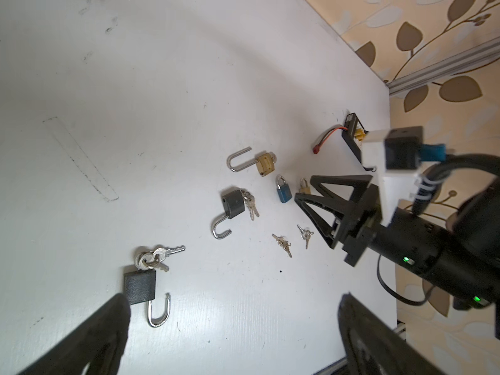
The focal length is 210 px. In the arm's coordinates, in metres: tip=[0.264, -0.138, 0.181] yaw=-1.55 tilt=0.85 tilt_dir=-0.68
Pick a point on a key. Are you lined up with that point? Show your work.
Key: at (161, 253)
Where the gripper would land if it went straight down: (142, 258)
Offset right in the picture ~ 0.022 m
Offset up in the picture ~ 0.003 m
Picture right, in the arm's axes = (cos(yaw), sin(yaw)) = (cos(-1.55), sin(-1.55)) = (0.021, -1.000)
Picture up, in the arm's axes = (-sin(yaw), cos(yaw)) = (1.000, 0.021)
Move = offset right * picture right + offset up * picture up = 0.022 * (0.021, -1.000) + 0.003 * (1.000, 0.021) = (0.003, -0.022) m
Goal = tip + move = (0.264, -0.138) + (0.003, -0.022) = (0.267, -0.160) m
Distance to move = sqrt(0.003**2 + (-0.022)**2) = 0.022 m
Lined up (within 0.02 m)? 0.022 >= 0.02, so no
